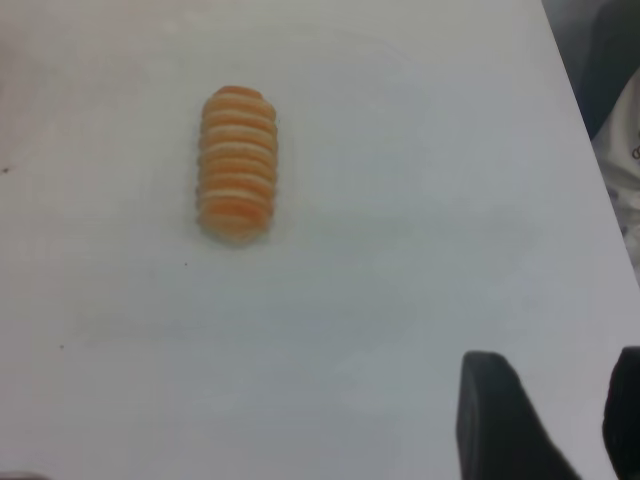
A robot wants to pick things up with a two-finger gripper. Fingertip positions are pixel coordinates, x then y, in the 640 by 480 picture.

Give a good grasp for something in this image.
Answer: [[187, 166], [288, 167]]

